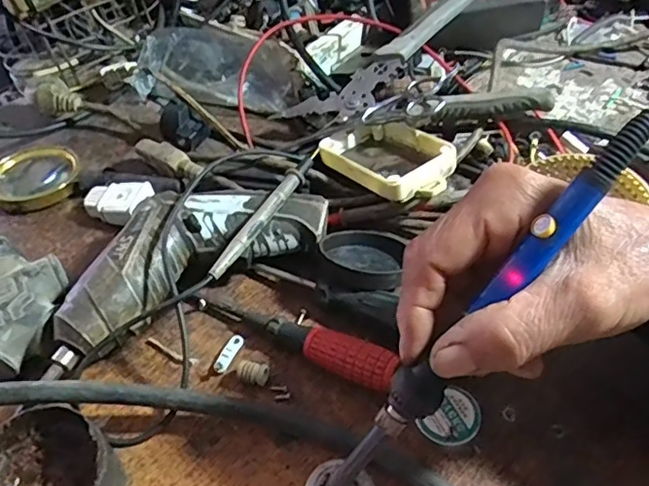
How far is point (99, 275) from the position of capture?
1.063 feet

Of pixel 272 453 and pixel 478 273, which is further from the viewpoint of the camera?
pixel 272 453

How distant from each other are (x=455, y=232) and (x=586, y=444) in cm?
15.0

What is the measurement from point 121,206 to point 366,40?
26.6 cm

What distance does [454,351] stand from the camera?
0.218 metres

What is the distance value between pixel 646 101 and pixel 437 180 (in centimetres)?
19.6

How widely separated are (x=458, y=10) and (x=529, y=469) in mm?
347

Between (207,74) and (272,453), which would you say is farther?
(207,74)

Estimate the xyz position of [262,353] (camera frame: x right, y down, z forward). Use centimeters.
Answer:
(-3.6, 6.5, 33.5)

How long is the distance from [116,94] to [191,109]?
0.100 m

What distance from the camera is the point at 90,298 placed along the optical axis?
316mm

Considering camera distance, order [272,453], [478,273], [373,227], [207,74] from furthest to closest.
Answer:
[207,74] > [373,227] > [272,453] > [478,273]

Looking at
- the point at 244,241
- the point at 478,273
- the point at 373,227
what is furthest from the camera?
the point at 373,227

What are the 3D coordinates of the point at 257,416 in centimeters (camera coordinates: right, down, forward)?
(-3.4, 9.0, 29.5)

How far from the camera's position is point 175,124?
1.496 feet

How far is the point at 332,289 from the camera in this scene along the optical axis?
1.118 ft

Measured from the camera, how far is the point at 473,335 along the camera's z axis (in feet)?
0.700

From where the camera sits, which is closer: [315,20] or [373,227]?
[373,227]

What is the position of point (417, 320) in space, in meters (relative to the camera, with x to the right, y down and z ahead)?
(0.039, 0.032, 0.235)

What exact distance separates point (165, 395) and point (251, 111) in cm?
28.3

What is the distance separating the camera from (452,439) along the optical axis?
0.282 meters

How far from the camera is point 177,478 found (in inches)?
11.25

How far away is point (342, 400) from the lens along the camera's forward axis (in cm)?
31.2
